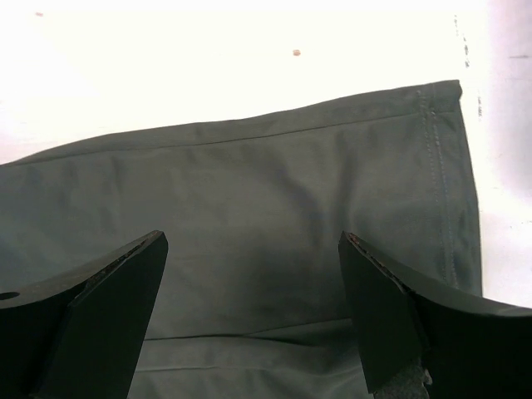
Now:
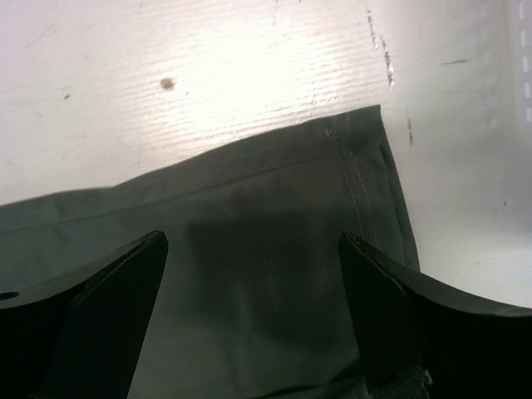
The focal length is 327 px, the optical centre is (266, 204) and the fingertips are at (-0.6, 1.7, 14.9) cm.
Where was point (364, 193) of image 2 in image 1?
[438, 148]
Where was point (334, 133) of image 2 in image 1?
[422, 96]
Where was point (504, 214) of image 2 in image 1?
out of view
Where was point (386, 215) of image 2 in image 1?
[455, 169]
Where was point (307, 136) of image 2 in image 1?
[401, 97]
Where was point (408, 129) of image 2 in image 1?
[478, 104]
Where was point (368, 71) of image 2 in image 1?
[451, 57]
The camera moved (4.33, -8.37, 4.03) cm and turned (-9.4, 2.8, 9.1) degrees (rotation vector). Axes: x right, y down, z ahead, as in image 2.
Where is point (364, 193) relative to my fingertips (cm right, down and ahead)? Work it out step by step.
Match in image 1: (438, 148)
Lens distortion: small
Corrected for the turn = (438, 148) rotated by (9.4, -2.8, -9.1) degrees = (411, 66)
Disparity in y = 66 − 193 = -127 px
Pixels from centre = 66 − 204 = -138 px
Depth = (focal length × move down − pixels from centre × move ahead) / disparity = (327 × (-8.37) − (-138) × 4.03) / (-127) = (-2736.99 − (-556.14)) / (-127) = -2180.85 / (-127) = 17.2 cm
Right of the camera = (x − centre x) × depth / focal length = (364 − 266) × 17.2 / 327 = 5.2 cm
Down from the camera = (y − centre y) × depth / focal length = (193 − 204) × 17.2 / 327 = -0.6 cm
Offset = (right, down, depth) − fingertips = (5.2, -0.6, 17.2) − (-0.6, 1.7, 14.9) = (5.8, -2.3, 2.3) cm
Is that point where the fingertips would close? no
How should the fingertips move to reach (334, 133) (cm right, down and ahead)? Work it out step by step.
Match in image 1: (422, 96)
Lens distortion: small
Corrected for the turn = (422, 96) rotated by (9.4, -2.8, -9.1) degrees = (390, 12)
Disparity in y = 12 − 133 = -121 px
Pixels from centre = 12 − 204 = -192 px
Depth = (focal length × move down − pixels from centre × move ahead) / disparity = (327 × (-8.37) − (-192) × 4.03) / (-121) = (-2736.99 − (-773.76)) / (-121) = -1963.23 / (-121) = 16.2 cm
Right of the camera = (x − centre x) × depth / focal length = (334 − 266) × 16.2 / 327 = 3.4 cm
Down from the camera = (y − centre y) × depth / focal length = (133 − 204) × 16.2 / 327 = -3.5 cm
Offset = (right, down, depth) − fingertips = (3.4, -3.5, 16.2) − (-0.6, 1.7, 14.9) = (4.0, -5.2, 1.3) cm
Is that point where the fingertips would close? no
